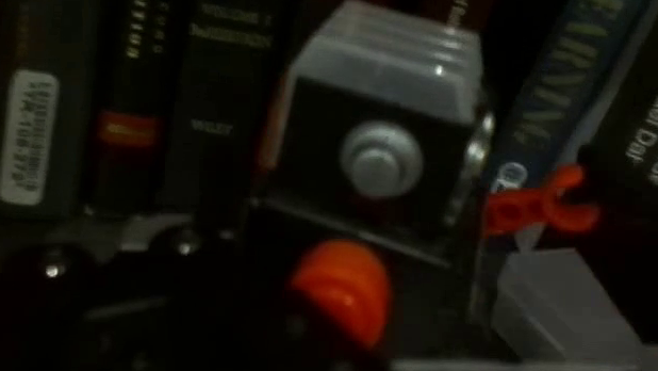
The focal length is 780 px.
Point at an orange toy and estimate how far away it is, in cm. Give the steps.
Position in the image: (342, 290)
Edge pixels: (309, 250), (388, 317)
Span in the image = sqrt((388 - 309)^2 + (317 - 250)^2) = 104 px
Physical span: about 1.5 cm
Depth = focal length * physical span / span in the image = 780 * 1.5 / 104 = 11.2 cm
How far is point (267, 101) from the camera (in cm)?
25.8
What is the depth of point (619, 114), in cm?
25.0
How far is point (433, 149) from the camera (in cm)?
11.9
